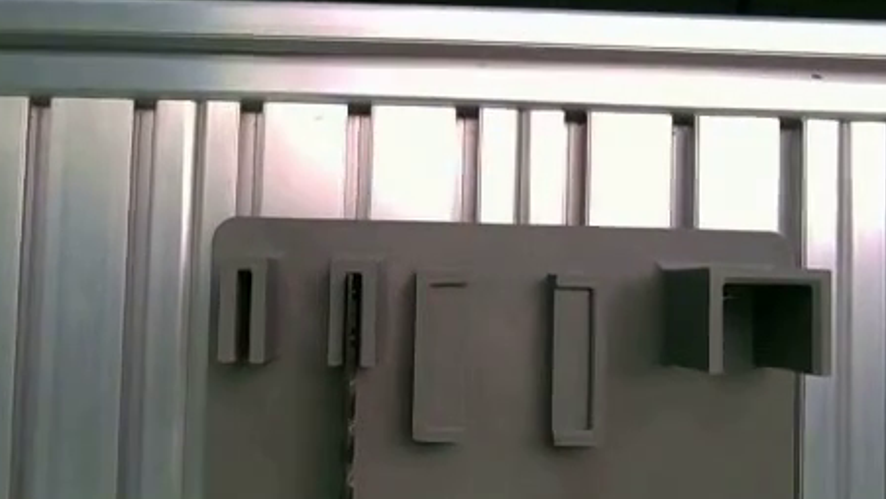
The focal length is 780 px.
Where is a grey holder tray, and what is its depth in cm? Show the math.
Location: (578, 393)
Endpoints: (208, 465), (794, 469)
Span in pixels = √((794 − 208)² + (469 − 465)²) = 586 px
Physical span ≈ 20.8 cm
Distance = focal length × physical span / span in pixels = 780 × 20.8 / 586 = 27.7 cm
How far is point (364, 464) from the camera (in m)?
0.275
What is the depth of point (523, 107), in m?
0.288
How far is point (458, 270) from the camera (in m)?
0.275
